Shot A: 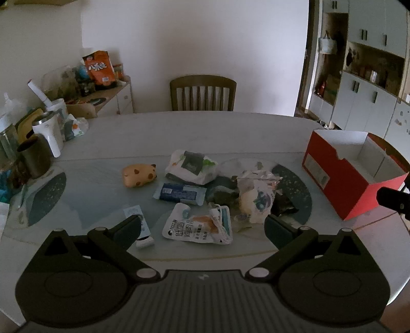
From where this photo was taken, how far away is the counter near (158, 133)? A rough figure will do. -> Its depth is about 599 mm.
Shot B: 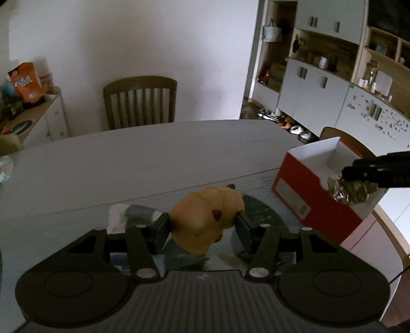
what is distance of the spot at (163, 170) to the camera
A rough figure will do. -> Around 447 mm.
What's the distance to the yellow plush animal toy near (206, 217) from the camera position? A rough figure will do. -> Around 134 mm.
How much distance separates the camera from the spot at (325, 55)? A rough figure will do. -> Its depth is about 1775 mm.
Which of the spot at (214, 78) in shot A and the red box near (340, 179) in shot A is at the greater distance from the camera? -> The spot at (214, 78) in shot A is the farther one.
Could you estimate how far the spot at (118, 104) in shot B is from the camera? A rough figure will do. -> That's 1055 mm.
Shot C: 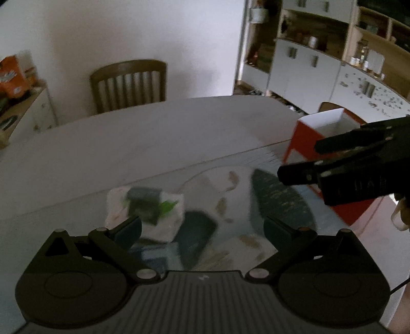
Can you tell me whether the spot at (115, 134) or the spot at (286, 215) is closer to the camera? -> The spot at (286, 215) is closest.
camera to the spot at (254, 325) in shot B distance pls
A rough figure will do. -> Approximately 36 mm.
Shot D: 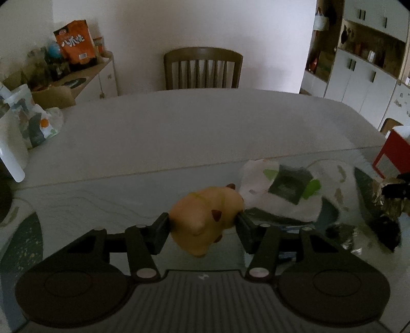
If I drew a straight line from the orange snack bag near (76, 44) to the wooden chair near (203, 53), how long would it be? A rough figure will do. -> I'd say 685 mm.
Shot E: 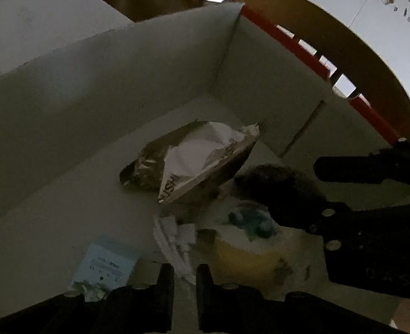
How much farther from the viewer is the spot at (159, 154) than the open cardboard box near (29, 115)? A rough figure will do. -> 56 mm behind.
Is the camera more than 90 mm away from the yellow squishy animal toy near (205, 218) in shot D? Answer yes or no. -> yes
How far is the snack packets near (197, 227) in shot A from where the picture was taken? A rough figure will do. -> The depth is 318 mm.
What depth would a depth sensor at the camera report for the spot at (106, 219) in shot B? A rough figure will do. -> The camera is 323 mm from the spot at (106, 219) in shot B.
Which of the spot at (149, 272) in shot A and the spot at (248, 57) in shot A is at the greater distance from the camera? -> The spot at (248, 57) in shot A, I'd say.
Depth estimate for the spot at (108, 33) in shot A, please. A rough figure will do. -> The camera is 940 mm from the spot at (108, 33) in shot A.
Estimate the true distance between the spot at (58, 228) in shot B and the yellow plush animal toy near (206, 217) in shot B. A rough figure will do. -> approx 332 mm
